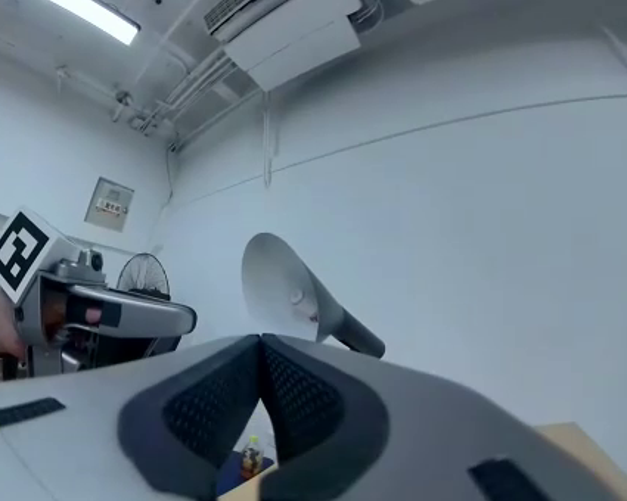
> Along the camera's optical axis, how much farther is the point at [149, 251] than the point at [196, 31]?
1.00 meters
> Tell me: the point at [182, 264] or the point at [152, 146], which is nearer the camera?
The point at [182, 264]
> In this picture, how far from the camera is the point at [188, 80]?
1.56 meters
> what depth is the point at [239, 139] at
1.91 meters
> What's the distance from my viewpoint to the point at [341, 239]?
1.21 meters
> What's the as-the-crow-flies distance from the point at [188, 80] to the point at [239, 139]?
0.81 meters
